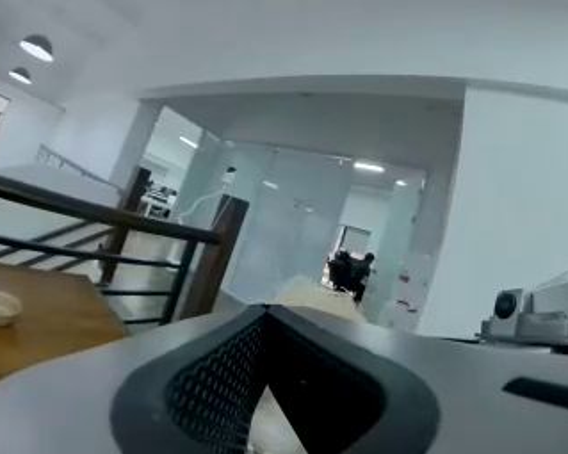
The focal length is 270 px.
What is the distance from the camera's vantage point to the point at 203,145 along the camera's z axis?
4.366m

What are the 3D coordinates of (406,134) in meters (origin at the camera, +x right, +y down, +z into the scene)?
(1.533, -1.088, 3.037)

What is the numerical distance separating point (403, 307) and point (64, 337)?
7.760ft

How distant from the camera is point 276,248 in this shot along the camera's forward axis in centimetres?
379.9

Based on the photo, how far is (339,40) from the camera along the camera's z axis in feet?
4.799

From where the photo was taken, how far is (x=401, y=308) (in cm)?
229.1

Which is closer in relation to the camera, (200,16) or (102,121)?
(200,16)

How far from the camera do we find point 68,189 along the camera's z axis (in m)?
2.035

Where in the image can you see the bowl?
(0,307)

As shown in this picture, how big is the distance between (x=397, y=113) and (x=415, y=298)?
2217 millimetres

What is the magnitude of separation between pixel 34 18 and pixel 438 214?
24.369 feet

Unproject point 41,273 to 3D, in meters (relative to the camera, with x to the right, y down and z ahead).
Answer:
(-0.887, 0.215, 0.797)

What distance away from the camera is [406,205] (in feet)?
10.627

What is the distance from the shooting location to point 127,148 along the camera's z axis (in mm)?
3213

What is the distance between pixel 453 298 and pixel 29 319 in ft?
4.948

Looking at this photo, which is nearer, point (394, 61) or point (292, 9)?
point (394, 61)

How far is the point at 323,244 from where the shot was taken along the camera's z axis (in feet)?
11.429
